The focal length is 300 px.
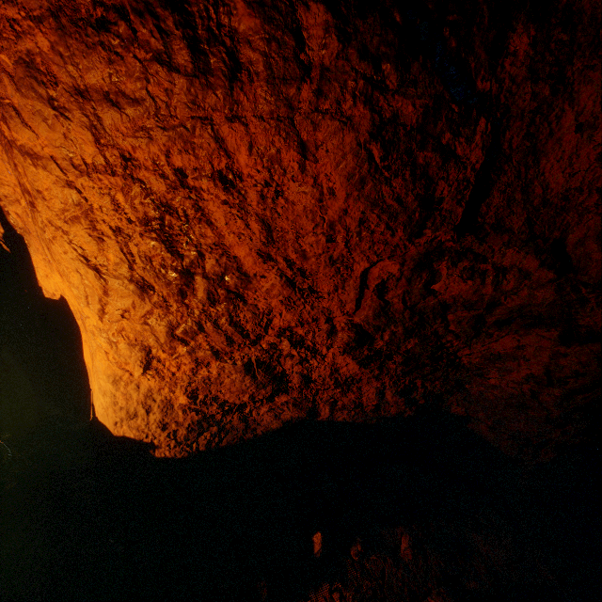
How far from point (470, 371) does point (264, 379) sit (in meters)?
1.48

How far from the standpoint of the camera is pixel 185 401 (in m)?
2.15

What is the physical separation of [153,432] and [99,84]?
6.85 feet

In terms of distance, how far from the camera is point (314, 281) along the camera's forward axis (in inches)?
70.3

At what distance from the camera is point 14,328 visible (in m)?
2.83

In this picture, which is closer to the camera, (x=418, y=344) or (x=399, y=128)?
(x=399, y=128)

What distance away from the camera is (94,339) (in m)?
2.09

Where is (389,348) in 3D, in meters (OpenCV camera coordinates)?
(0.60, 0.32, 2.04)

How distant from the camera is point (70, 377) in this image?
2.88 metres

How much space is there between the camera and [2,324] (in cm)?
286

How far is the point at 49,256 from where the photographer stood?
2072 mm

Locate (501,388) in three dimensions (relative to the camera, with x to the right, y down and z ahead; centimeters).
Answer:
(141, 61, 212)

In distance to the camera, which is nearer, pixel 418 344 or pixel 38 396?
pixel 418 344

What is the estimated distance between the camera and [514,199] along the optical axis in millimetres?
1365

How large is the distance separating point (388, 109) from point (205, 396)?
202 cm

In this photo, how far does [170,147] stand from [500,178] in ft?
4.99

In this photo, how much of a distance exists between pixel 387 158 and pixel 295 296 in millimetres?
924

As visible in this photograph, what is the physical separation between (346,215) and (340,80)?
0.54 metres

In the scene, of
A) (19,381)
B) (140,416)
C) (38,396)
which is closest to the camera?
(140,416)

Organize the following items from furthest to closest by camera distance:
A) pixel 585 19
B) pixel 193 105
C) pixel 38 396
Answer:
pixel 38 396, pixel 193 105, pixel 585 19

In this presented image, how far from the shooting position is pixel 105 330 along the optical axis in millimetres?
2004

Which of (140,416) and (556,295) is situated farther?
(140,416)

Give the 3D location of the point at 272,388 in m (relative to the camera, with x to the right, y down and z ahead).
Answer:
(-0.21, 0.65, 2.23)
